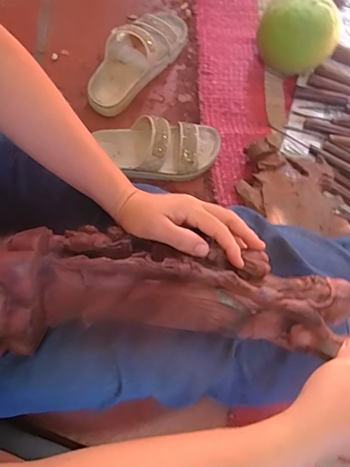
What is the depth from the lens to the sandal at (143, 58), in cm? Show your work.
Opposite edges: (89, 105), (180, 17)
Real size across the view: about 22.7 cm
Size in the image = sqrt((180 - 89)^2 + (105 - 17)^2) = 127 px
Focal length: about 400 px
Distance from the camera = focal length * real size / size in the image = 400 * 22.7 / 127 = 71.5 cm
